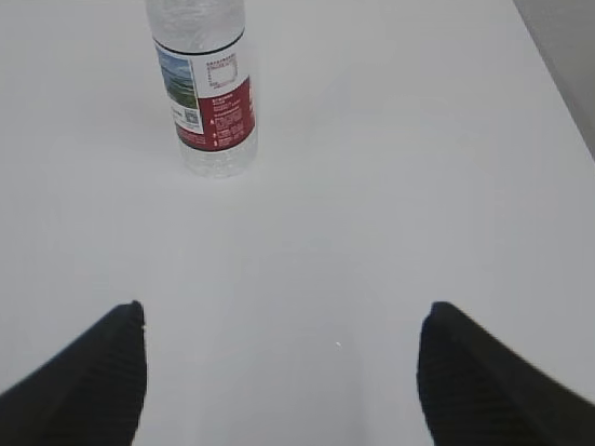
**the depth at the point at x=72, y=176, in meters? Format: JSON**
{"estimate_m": 0.425}

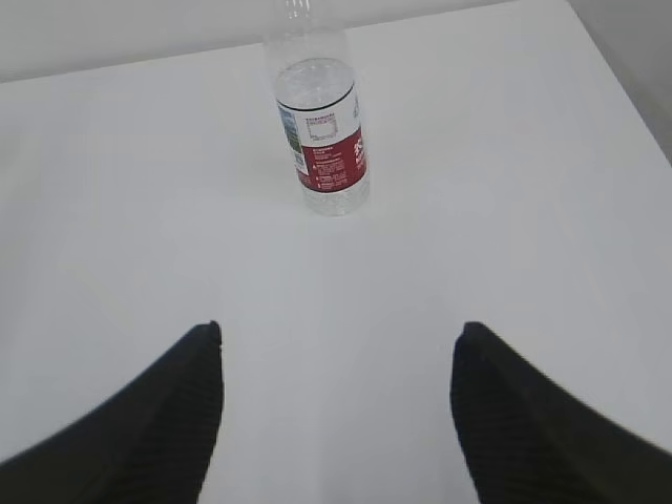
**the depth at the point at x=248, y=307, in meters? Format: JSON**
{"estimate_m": 0.422}

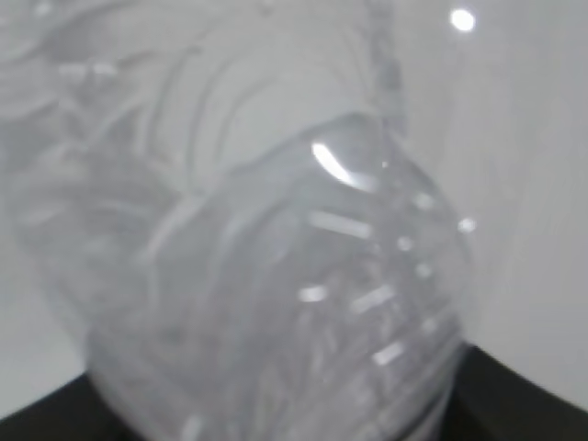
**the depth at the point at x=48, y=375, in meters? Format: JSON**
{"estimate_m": 0.280}

